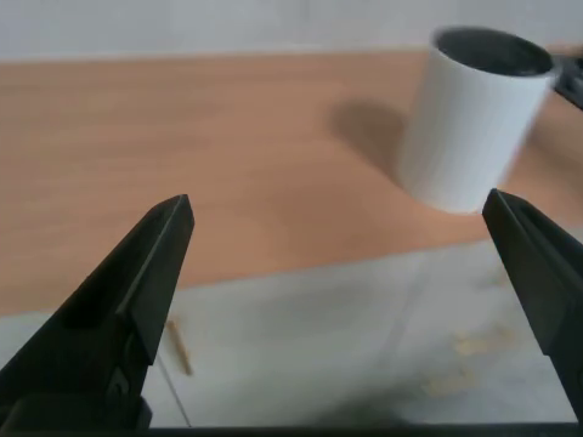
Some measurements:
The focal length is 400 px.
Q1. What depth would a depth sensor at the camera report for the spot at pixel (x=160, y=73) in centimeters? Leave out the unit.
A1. 72.9

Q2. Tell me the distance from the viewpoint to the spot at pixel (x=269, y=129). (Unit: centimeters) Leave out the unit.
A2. 61.3

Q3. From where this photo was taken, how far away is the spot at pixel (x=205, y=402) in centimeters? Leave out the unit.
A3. 73.3

